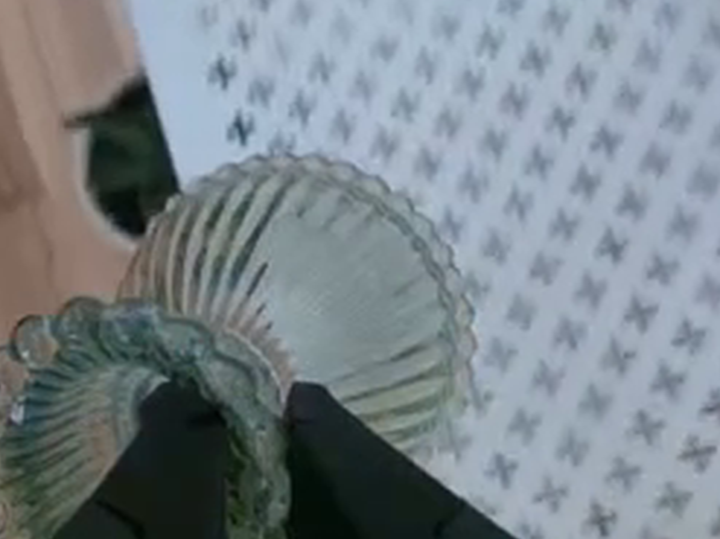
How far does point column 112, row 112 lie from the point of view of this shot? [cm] 30.4 cm.
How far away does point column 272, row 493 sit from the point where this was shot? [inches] 3.6 in.
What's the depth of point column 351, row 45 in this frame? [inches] 9.4 in.
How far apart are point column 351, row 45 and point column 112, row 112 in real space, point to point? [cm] 10.1 cm.
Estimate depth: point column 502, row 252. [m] 0.231 m.
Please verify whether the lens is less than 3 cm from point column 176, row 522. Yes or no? No.
